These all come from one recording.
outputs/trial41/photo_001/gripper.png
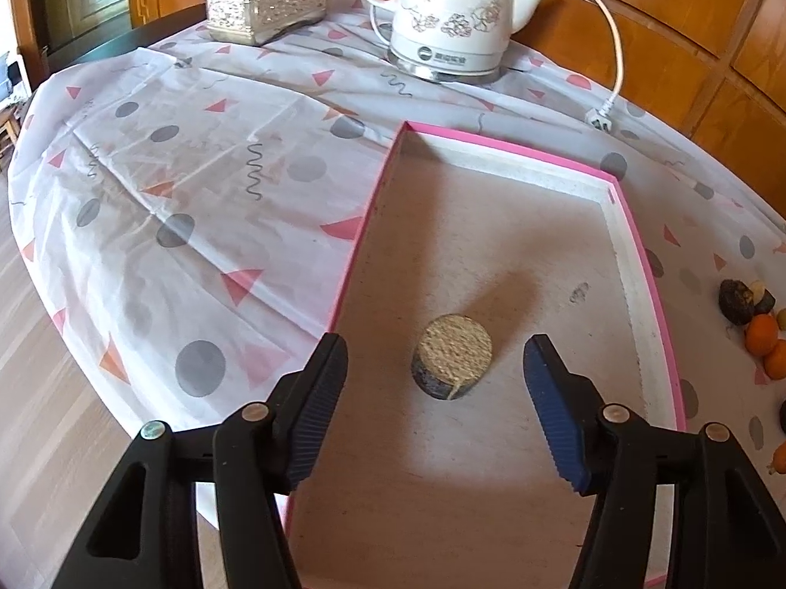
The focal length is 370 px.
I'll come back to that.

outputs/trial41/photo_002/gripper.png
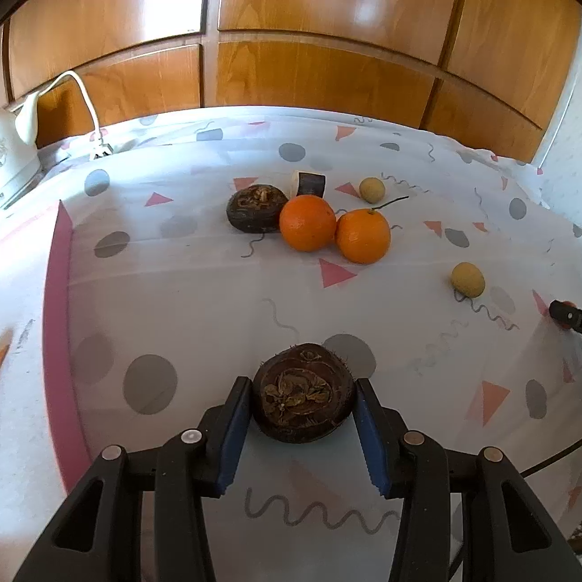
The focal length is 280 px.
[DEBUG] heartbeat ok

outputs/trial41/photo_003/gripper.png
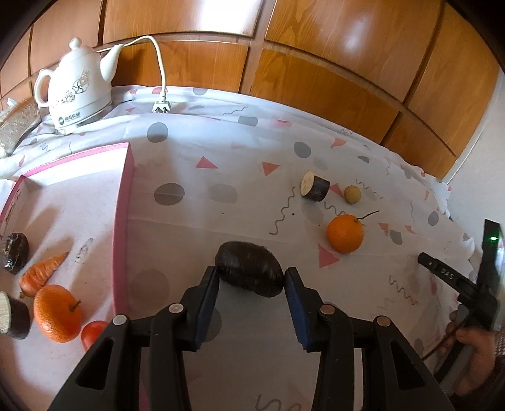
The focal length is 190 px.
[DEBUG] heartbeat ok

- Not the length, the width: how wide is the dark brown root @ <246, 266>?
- 2.9 cm
